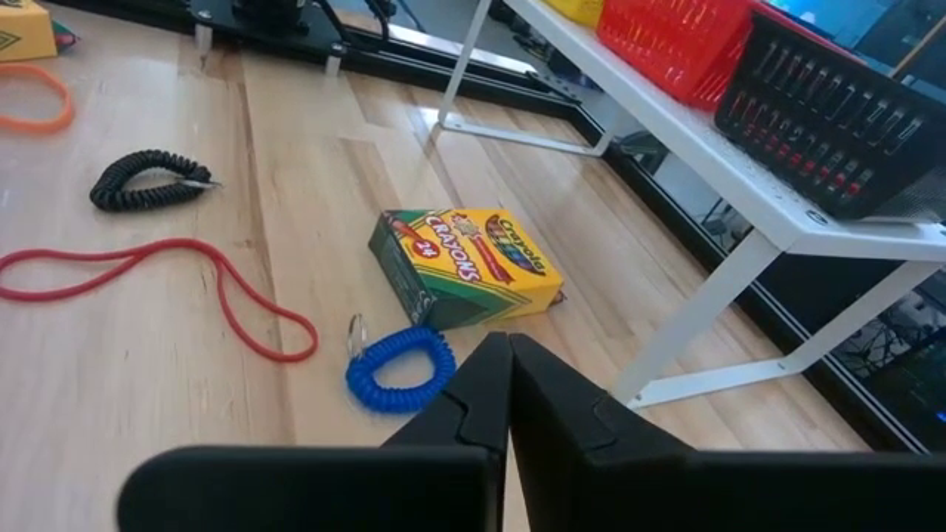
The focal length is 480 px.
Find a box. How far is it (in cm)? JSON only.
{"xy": [470, 274], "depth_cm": 26.5}
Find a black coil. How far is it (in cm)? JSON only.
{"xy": [116, 200], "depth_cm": 23.5}
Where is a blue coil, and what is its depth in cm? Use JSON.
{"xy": [386, 399], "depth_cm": 21.2}
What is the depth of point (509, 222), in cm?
32.4
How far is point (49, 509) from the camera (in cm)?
14.7
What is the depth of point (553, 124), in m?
0.583
